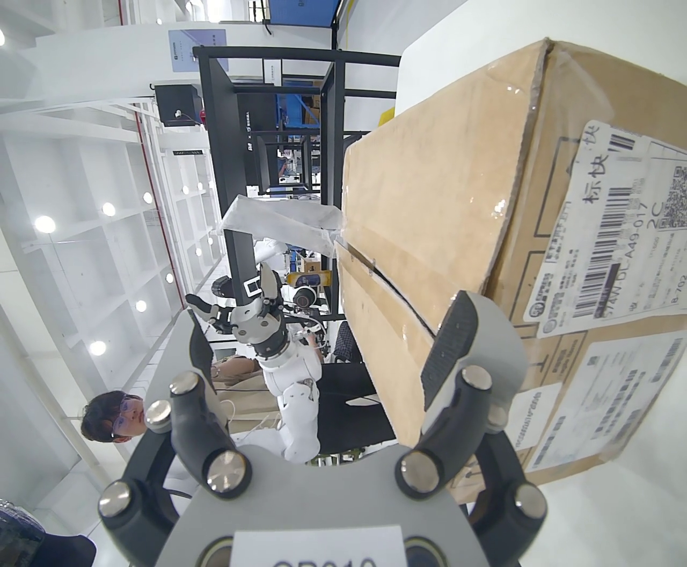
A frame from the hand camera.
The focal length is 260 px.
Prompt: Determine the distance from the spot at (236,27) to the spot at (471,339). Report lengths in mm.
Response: 4866

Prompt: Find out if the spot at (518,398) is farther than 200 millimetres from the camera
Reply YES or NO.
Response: NO.

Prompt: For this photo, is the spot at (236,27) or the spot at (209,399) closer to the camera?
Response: spot at (209,399)

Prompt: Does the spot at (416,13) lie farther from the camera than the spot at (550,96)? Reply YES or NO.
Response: YES.

